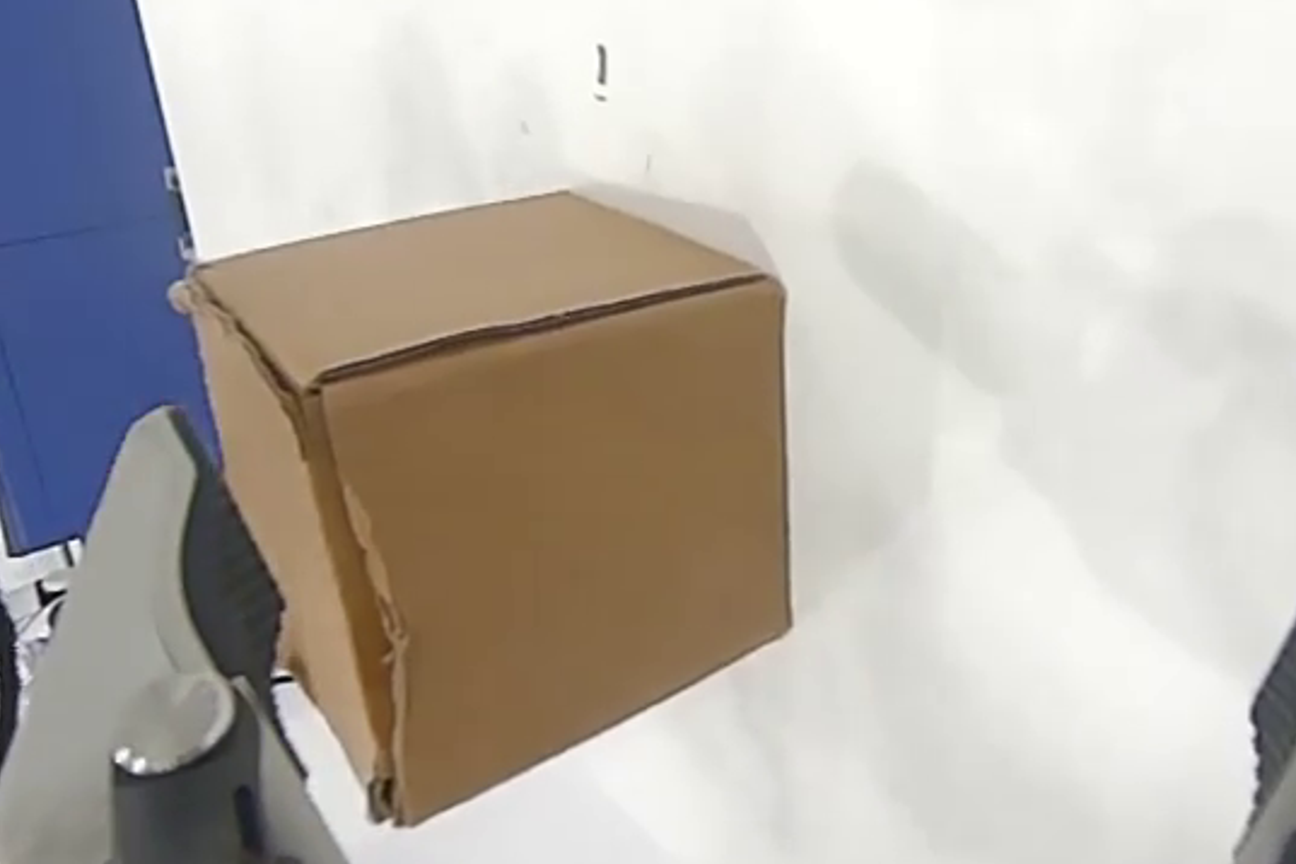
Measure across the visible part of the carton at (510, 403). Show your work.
True size: about 10.3 cm
Opposite edges: (455, 211), (605, 730)
Size in pixels = sqrt((605 - 455)^2 + (730 - 211)^2) = 540 px
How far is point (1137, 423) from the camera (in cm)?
15.5
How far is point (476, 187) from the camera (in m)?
0.299
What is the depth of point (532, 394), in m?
0.181
